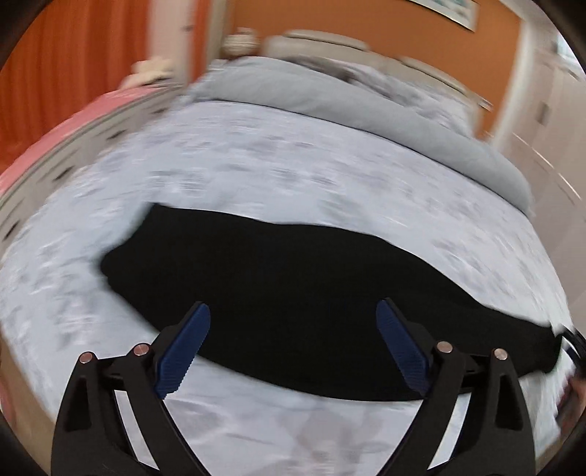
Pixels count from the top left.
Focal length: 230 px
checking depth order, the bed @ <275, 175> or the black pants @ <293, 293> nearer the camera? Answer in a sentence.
Between the black pants @ <293, 293> and the bed @ <275, 175>, the nearer to the camera turns out to be the black pants.
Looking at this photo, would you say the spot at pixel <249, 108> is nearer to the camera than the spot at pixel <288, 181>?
no
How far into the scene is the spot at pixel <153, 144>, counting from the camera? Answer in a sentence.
Measured from the camera, the spot at pixel <153, 144> is 51.6 cm away.
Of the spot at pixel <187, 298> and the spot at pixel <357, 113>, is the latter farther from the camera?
yes
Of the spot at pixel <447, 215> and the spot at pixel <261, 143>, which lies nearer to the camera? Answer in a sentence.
Between the spot at pixel <447, 215> and the spot at pixel <261, 143>, the one more in the foreground is the spot at pixel <447, 215>.
